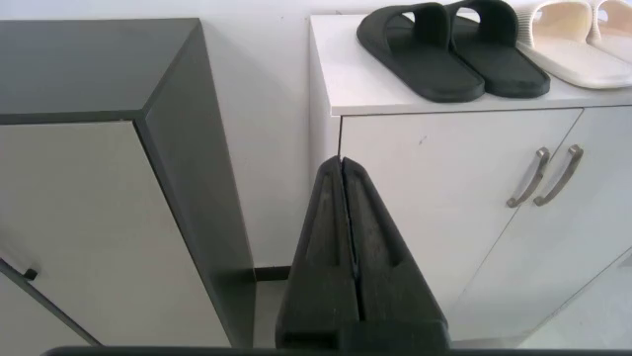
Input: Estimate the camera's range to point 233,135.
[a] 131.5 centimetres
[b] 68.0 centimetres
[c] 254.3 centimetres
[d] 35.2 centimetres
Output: b
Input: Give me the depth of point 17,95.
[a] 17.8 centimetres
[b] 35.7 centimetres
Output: b
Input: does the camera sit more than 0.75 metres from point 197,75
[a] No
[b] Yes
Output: a
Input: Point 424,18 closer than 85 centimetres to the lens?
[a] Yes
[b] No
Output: a
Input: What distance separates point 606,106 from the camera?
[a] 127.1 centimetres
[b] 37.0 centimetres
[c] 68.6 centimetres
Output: b
